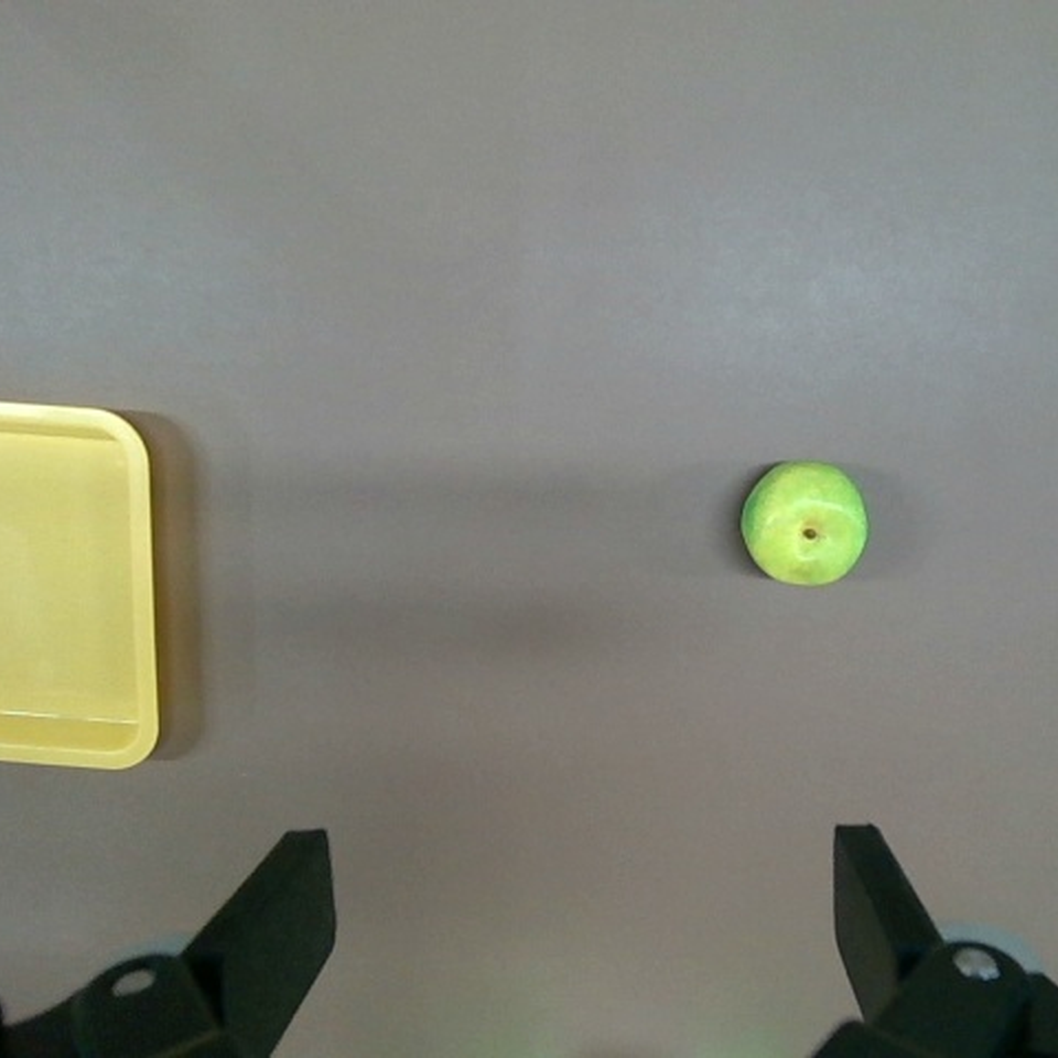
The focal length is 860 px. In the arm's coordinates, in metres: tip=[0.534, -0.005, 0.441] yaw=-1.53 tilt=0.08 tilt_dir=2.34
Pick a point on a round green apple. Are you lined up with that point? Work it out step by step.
Round green apple: pixel (803, 516)
Spot straight below the gripper: (657, 510)
Error right in the picture ≈ 0.093 m
Error up in the picture ≈ 0.005 m
Picture right, in the arm's axes = (cos(yaw), sin(yaw)) = (cos(-1.53), sin(-1.53)) = (0.041, -0.999)
Picture up, in the arm's axes = (-sin(yaw), cos(yaw)) = (0.999, 0.041)
Move = error right · picture right + error up · picture up = 0.093 · (0.041, -0.999) + 0.005 · (0.999, 0.041) = (0.009, -0.093) m
New position = tip + move = (0.534, -0.005) + (0.009, -0.093) = (0.543, -0.098) m
Length of the move = √(0.009² + (-0.093)²) = 0.093 m
Lined up (within 0.02 m)? 0.093 ≥ 0.02, so no
